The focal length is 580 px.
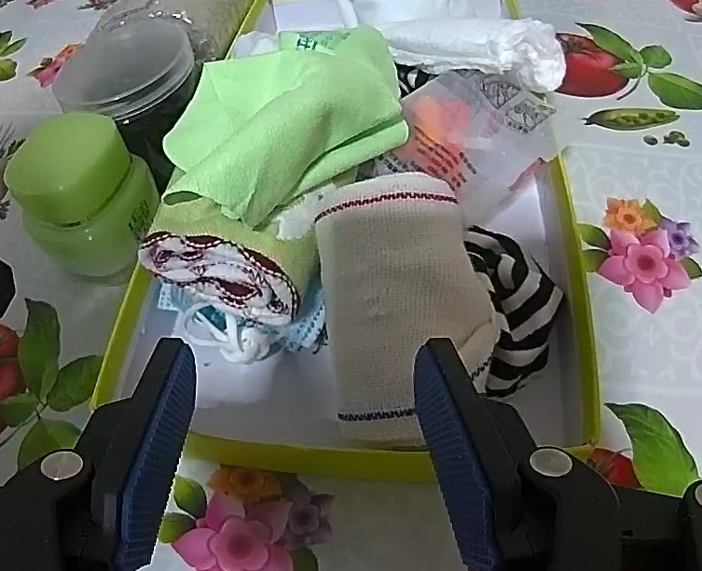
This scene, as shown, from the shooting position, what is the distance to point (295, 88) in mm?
170

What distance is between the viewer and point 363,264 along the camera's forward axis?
15.4 cm

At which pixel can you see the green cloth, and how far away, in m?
[293,126], 0.160 m

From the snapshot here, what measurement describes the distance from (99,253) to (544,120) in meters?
0.185

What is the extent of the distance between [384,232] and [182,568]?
0.124 metres

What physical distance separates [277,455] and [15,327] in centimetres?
14.5

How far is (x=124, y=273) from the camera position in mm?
232

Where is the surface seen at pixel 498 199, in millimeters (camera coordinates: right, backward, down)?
(52, -197, -29)

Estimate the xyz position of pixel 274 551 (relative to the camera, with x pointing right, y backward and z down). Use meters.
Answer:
(-0.022, -0.166, 0.084)

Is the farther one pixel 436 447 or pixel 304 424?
pixel 304 424

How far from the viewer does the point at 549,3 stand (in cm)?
33.5

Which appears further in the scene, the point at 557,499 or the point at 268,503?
the point at 268,503

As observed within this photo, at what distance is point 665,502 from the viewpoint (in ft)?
0.249

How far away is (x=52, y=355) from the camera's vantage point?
21.6 centimetres

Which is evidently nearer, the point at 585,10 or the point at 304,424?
the point at 304,424

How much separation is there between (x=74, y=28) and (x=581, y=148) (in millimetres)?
395

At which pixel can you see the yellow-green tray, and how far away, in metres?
(572, 236), 0.183 metres

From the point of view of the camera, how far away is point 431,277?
149 mm

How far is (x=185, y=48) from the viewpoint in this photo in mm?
235
